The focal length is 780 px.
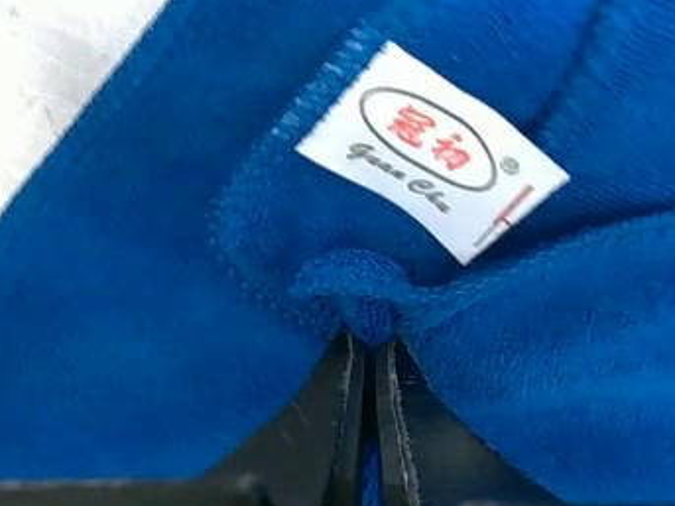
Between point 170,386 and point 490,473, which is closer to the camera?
point 490,473

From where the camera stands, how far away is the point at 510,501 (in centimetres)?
7.3

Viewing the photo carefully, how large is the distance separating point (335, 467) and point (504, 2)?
71 mm

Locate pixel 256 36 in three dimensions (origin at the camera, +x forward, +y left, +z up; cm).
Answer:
(12.5, 1.3, 3.5)

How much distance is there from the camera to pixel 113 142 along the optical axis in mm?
138

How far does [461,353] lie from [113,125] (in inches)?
2.91

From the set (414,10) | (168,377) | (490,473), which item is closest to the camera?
(490,473)

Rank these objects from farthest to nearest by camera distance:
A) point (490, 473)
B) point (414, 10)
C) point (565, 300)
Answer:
point (565, 300) → point (414, 10) → point (490, 473)

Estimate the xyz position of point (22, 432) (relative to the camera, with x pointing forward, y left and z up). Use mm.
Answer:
(160, 64, -37)

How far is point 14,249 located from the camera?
0.480 feet

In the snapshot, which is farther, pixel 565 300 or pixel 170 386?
pixel 170 386

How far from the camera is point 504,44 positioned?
0.378 feet

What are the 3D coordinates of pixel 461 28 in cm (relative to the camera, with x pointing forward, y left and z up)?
(11.4, -1.8, 3.3)

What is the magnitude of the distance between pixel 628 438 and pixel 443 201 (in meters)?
0.069

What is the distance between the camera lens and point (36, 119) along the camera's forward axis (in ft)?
0.463

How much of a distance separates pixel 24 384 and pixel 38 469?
2.0 cm

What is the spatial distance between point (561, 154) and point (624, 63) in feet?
0.055

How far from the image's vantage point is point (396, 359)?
127 mm

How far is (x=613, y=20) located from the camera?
4.47 inches

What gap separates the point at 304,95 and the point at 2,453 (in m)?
0.100

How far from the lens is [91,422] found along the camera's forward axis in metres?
0.159

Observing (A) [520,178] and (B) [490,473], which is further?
(A) [520,178]

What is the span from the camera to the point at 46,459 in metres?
0.162
